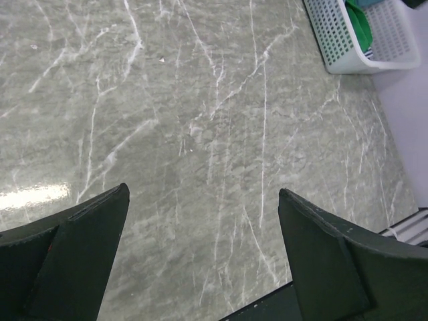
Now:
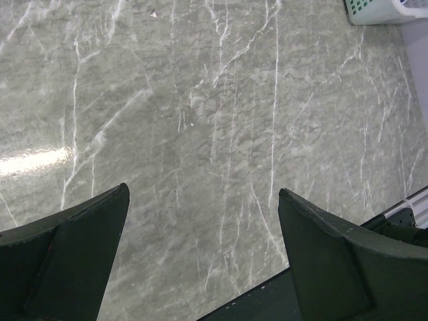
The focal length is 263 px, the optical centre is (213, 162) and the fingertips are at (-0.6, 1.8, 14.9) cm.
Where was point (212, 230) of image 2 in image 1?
[207, 246]
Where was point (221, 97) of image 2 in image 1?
[217, 128]
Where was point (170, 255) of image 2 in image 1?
[168, 268]
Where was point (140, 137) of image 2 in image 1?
[146, 159]
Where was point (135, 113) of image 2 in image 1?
[142, 138]
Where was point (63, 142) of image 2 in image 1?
[80, 159]
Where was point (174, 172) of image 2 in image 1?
[175, 191]
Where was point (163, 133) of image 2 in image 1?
[166, 156]
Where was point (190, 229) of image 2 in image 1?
[188, 244]
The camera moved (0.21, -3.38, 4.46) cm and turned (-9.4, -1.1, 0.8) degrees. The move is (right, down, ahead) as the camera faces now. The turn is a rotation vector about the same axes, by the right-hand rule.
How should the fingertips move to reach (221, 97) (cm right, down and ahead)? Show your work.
Same point in image 1: (217, 128)
Lens distortion: small
Without the rotation = (217, 128) rotated by (9.4, 1.1, -0.8) degrees = (221, 83)
Disparity in y = 83 - 97 = -14 px
Pixels from centre = 83 - 162 = -79 px
Depth = (focal length · move down - pixels from centre · move ahead) / disparity = (263 · (-3.38) - (-79) · 4.46) / (-14) = (-888.94 - (-352.34)) / (-14) = -536.6 / (-14) = 38.3 cm
Right of the camera = (x - centre x) · depth / focal length = (221 - 213) · 38.3 / 263 = 1.2 cm
Down from the camera = (y - centre y) · depth / focal length = (97 - 162) · 38.3 / 263 = -9.5 cm
Offset = (right, down, depth) - fingertips = (1.2, -9.5, 38.3) - (-0.6, 1.8, 14.9) = (1.8, -11.3, 23.4) cm
Between the fingers? no
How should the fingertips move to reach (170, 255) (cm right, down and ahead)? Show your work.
Same point in image 1: (168, 268)
Lens distortion: small
Without the rotation = (168, 268) rotated by (9.4, 1.1, -0.8) degrees = (176, 221)
Disparity in y = 221 - 255 = -34 px
Pixels from centre = 221 - 162 = 59 px
Depth = (focal length · move down - pixels from centre · move ahead) / disparity = (263 · (-3.38) - 59 · 4.46) / (-34) = (-888.94 - 263.14) / (-34) = -1152.08 / (-34) = 33.9 cm
Right of the camera ≈ -5.5 cm
Down from the camera ≈ 12.1 cm
Offset = (right, down, depth) - fingertips = (-5.5, 12.1, 33.9) - (-0.6, 1.8, 14.9) = (-4.9, 10.3, 19.0) cm
Between the fingers? no
